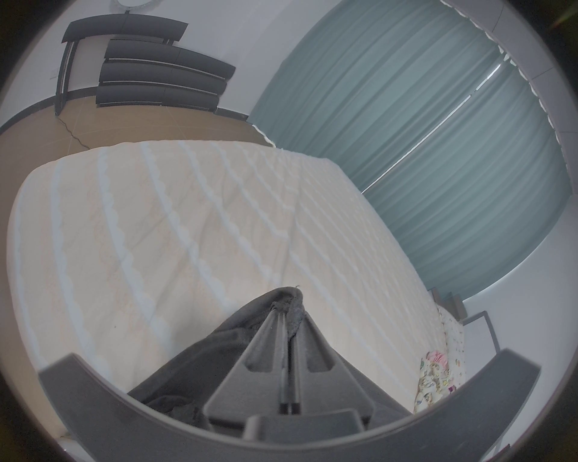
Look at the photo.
Not the pixel distance, the real one: how far is pixel column 310, row 281 from pixel column 392, row 175?
(1) 714 millimeters
(2) 1402 millimeters
Answer: 2
depth of pixel column 398, row 261
(1) 763 millimeters
(2) 376 millimeters
(3) 1548 millimeters
Answer: 1
Distance between pixel column 315, row 249 and pixel column 398, row 261 please
(1) 346 millimeters
(2) 720 millimeters
Answer: 2
For this photo, is pixel column 315, row 249 or pixel column 378, row 278 closer to the camera?
(1) pixel column 315, row 249
(2) pixel column 378, row 278
Answer: 1
